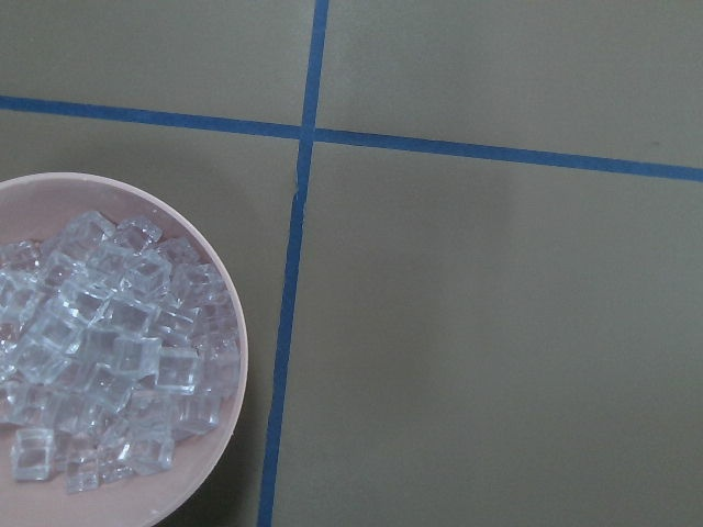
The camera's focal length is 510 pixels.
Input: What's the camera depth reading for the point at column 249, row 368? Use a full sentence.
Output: Looking through the camera, the point at column 249, row 368 is about 0.368 meters away.
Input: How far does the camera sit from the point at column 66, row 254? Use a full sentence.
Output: From where the picture was taken, the point at column 66, row 254 is about 0.317 meters away.
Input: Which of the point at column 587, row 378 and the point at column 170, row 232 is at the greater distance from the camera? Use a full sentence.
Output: For the point at column 587, row 378 versus the point at column 170, row 232, the deeper object is the point at column 587, row 378.
